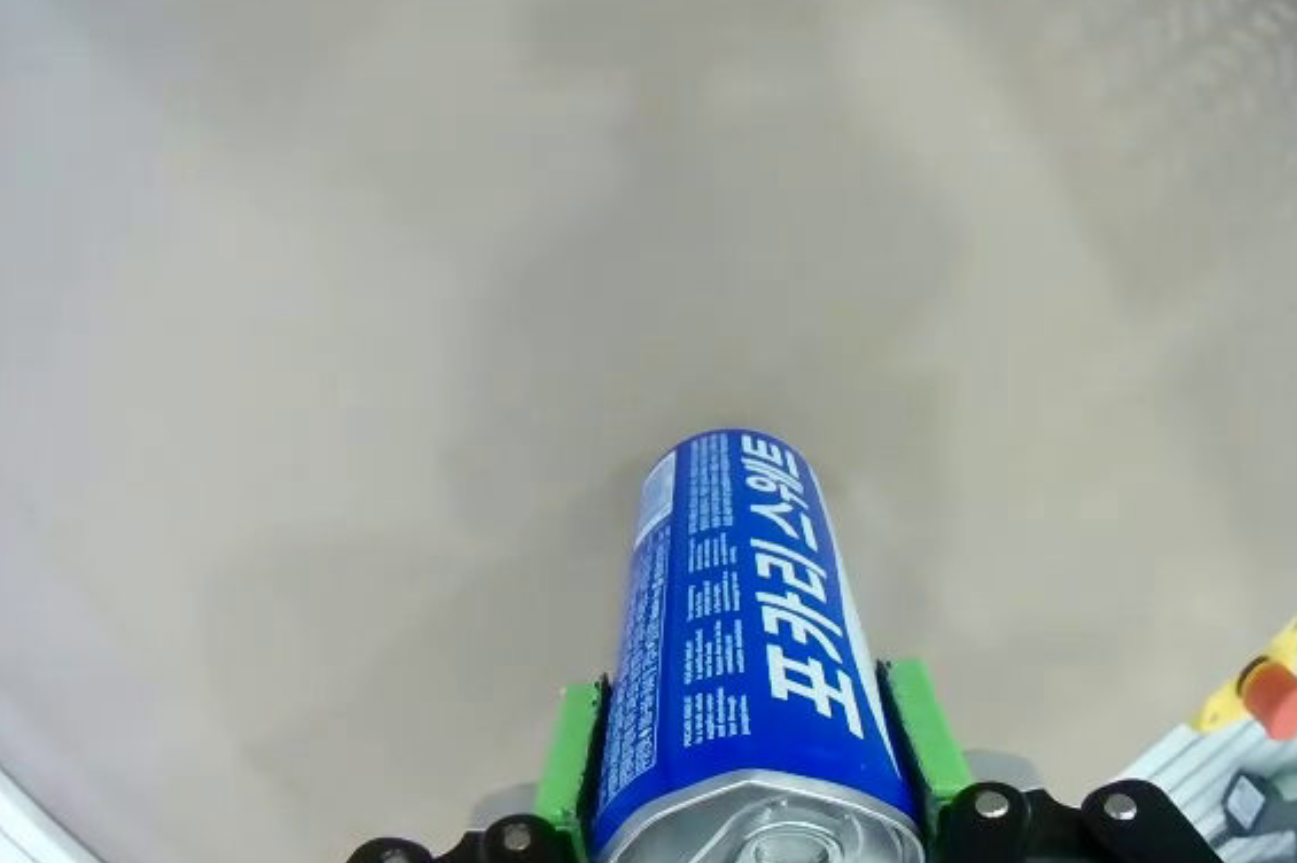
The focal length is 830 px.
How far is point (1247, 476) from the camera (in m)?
0.272
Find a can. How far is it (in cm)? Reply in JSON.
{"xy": [756, 857], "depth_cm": 11.2}
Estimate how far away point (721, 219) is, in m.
0.218
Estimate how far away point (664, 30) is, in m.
0.198
